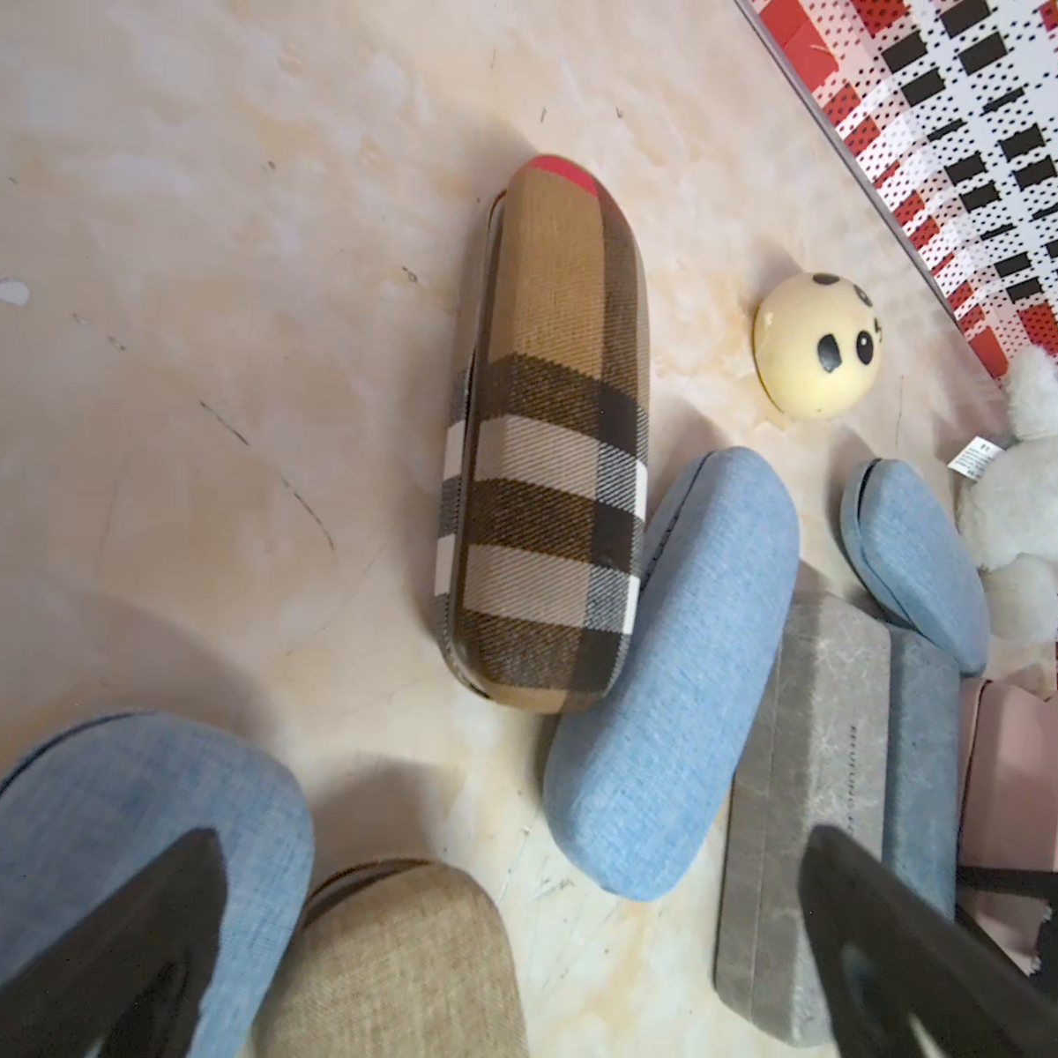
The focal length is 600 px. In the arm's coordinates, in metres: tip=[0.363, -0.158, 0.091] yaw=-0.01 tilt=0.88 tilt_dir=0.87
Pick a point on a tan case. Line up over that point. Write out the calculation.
Tan case: pixel (406, 961)
Going straight down, the gripper lands at: (328, 771)
Offset right in the image ≈ 0.006 m
Offset up in the image ≈ -0.033 m
Image right, in the arm's axes = (cos(yaw), sin(yaw)) = (cos(-0.01), sin(-0.01)) = (1.000, -0.010)
Image up, in the arm's axes = (-sin(yaw), cos(yaw)) = (0.010, 1.000)
Move = offset right × image right + offset up × image up = 0.006 × (1.000, -0.010) + (-0.033) × (0.010, 1.000) = (0.006, -0.033) m
Goal = tip + move = (0.363, -0.158) + (0.006, -0.033) = (0.369, -0.191) m
Distance to move = √(0.006² + (-0.033)²) = 0.034 m
Lined up before the move (within 0.02 m)? 0.034 ≥ 0.02, so no
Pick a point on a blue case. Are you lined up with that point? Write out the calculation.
Blue case: pixel (66, 796)
Going straight down, the gripper lands at: (328, 771)
Offset right in the image ≈ -0.057 m
Offset up in the image ≈ 0.008 m, after correcting for the viewing angle (in raw pixels, the point is below the landing spot)
Image right, in the arm's axes = (cos(yaw), sin(yaw)) = (cos(-0.01), sin(-0.01)) = (1.000, -0.010)
Image up, in the arm's axes = (-sin(yaw), cos(yaw)) = (0.010, 1.000)
Move = offset right × image right + offset up × image up = -0.057 × (1.000, -0.010) + 0.008 × (0.010, 1.000) = (-0.057, 0.009) m
Goal = tip + move = (0.363, -0.158) + (-0.057, 0.009) = (0.306, -0.149) m
Distance to move = √((-0.057)² + 0.009²) = 0.058 m
Lined up (within 0.02 m)? 0.058 ≥ 0.02, so no
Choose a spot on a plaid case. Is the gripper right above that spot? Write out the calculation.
Plaid case: pixel (552, 458)
Going straight down, the gripper lands at: (328, 771)
Offset right in the image ≈ 0.042 m
Offset up in the image ≈ 0.075 m
Image right, in the arm's axes = (cos(yaw), sin(yaw)) = (cos(-0.01), sin(-0.01)) = (1.000, -0.010)
Image up, in the arm's axes = (-sin(yaw), cos(yaw)) = (0.010, 1.000)
Move = offset right × image right + offset up × image up = 0.042 × (1.000, -0.010) + 0.075 × (0.010, 1.000) = (0.043, 0.075) m
Goal = tip + move = (0.363, -0.158) + (0.043, 0.075) = (0.406, -0.083) m
Distance to move = √(0.043² + 0.075²) = 0.086 m
Lined up (within 0.02 m)? 0.086 ≥ 0.02, so no
